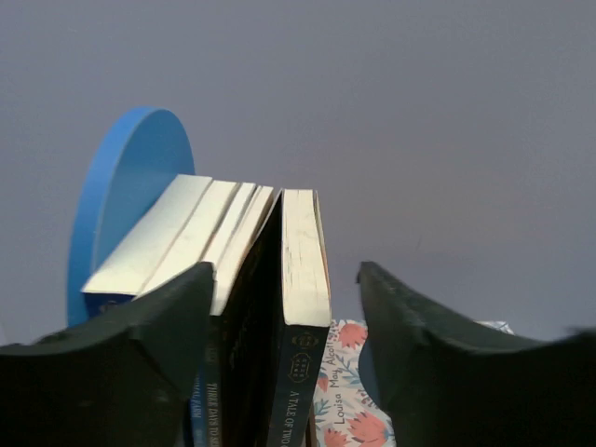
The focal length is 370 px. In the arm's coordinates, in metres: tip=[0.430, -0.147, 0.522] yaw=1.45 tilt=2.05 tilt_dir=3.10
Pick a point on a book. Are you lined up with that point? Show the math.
Book: pixel (348, 419)
Going straight down, the gripper lands at: (279, 317)
Gap right in the image ≈ 0.062 m
Gap up in the image ≈ 0.056 m (measured in the arm's xy plane; from this camera angle, the point appears below the landing spot)
Image right, in the arm's axes = (cos(yaw), sin(yaw)) = (cos(1.45), sin(1.45)) = (0.121, 0.993)
Image up, in the arm's axes = (-sin(yaw), cos(yaw)) = (-0.993, 0.121)
Move = gap right × image right + gap up × image up = 0.062 × (0.121, 0.993) + 0.056 × (-0.993, 0.121) = (-0.048, 0.068) m
New position = tip + move = (0.430, -0.147) + (-0.048, 0.068) = (0.382, -0.079) m
Length of the move = √((-0.048)² + 0.068²) = 0.083 m
Lined up (within 0.02 m)? 0.083 ≥ 0.02, so no
